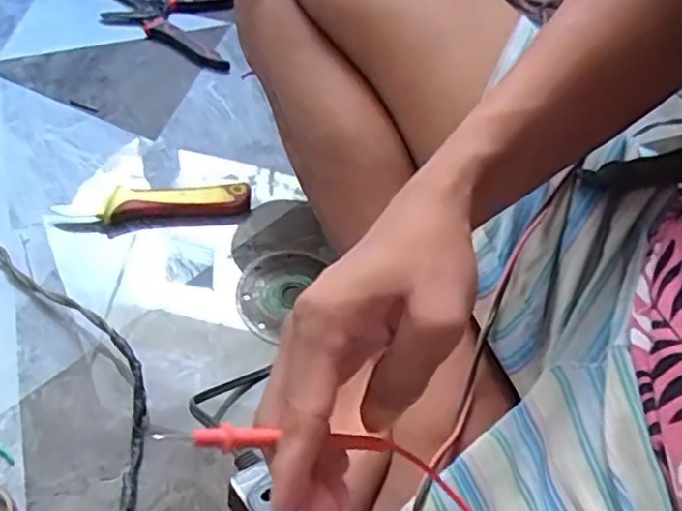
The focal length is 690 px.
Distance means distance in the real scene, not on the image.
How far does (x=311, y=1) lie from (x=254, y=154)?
19.4 centimetres

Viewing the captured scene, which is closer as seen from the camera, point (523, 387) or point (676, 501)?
point (676, 501)

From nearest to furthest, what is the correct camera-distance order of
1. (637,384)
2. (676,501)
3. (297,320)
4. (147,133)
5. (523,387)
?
(297,320)
(676,501)
(637,384)
(523,387)
(147,133)

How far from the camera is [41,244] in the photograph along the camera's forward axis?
0.56 m

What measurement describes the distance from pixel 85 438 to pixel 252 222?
23.9cm

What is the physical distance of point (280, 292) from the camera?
55.7 centimetres

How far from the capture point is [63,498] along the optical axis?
1.411 ft

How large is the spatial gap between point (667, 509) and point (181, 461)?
292mm

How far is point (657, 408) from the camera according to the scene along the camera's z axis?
1.104 ft

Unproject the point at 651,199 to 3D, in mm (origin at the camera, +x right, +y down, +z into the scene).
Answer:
(185, -32, 443)

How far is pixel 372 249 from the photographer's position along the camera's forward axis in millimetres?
298

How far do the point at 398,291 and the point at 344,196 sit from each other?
20.2 cm

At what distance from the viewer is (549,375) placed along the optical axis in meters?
0.39

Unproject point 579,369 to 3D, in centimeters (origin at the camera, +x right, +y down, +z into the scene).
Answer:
(12.7, 6.2, 38.2)

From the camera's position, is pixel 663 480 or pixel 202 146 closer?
pixel 663 480

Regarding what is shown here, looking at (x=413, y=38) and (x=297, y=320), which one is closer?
(x=297, y=320)

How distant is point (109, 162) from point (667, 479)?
51.3 cm

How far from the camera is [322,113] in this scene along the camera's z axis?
1.593 feet

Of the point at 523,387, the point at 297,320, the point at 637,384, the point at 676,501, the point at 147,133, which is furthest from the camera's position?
the point at 147,133

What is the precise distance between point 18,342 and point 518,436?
35.9cm

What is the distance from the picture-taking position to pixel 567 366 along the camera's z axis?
1.266 ft

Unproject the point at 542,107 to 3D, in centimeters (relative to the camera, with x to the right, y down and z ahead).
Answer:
(9.5, -6.9, 35.1)

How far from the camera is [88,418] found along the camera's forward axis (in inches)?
18.54
